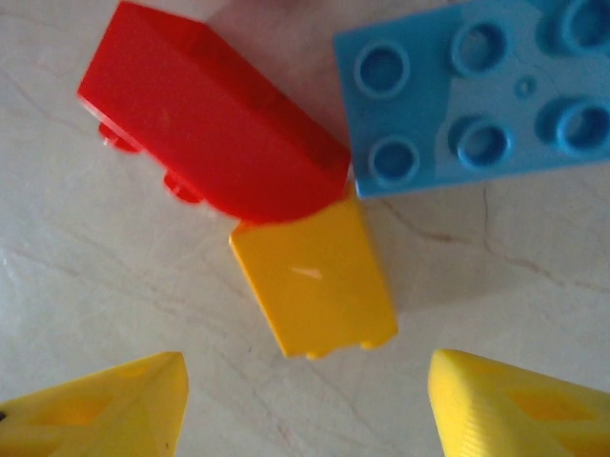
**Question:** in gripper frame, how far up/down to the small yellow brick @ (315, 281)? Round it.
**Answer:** up: 2 cm

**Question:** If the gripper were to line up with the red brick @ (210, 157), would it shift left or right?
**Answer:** left

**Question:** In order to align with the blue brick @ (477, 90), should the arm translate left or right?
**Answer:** right

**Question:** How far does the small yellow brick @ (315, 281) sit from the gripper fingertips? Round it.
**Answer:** 2 cm

